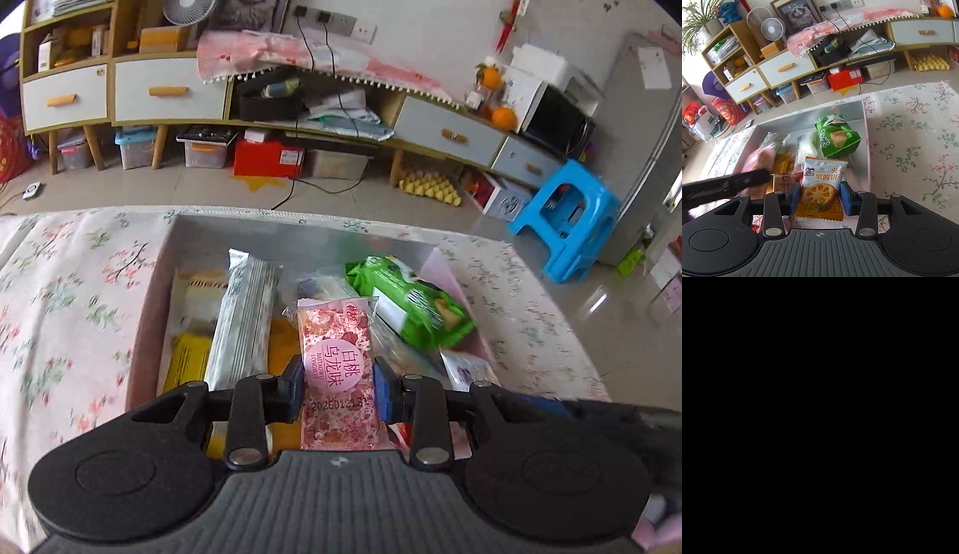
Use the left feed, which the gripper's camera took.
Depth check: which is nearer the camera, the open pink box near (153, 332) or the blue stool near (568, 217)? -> the open pink box
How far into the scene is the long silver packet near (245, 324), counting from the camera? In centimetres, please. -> 17.6 centimeters
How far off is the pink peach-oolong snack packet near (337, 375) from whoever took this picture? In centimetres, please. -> 13.8 centimeters
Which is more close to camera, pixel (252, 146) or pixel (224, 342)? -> pixel (224, 342)
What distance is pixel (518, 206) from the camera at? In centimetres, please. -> 124.7 centimeters
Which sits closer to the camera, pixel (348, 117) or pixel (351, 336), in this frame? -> pixel (351, 336)
